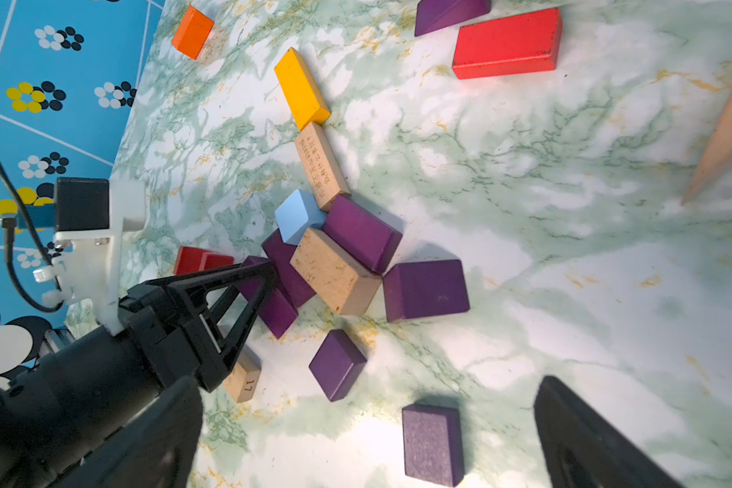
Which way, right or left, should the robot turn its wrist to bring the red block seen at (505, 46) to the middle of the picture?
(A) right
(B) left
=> (A) right
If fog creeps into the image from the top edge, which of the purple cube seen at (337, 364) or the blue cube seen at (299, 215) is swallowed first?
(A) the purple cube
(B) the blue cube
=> (B) the blue cube
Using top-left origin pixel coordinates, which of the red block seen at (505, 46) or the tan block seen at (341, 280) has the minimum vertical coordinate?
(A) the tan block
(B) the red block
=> (B) the red block
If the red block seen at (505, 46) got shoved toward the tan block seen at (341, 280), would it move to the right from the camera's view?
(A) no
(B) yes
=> (A) no
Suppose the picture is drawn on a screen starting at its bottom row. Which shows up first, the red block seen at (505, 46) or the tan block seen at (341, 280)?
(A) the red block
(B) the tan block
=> (B) the tan block
